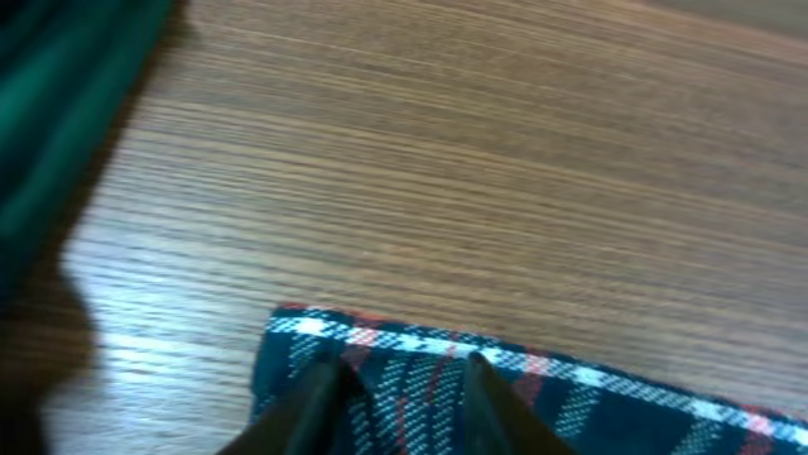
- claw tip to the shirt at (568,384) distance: 1.8 in
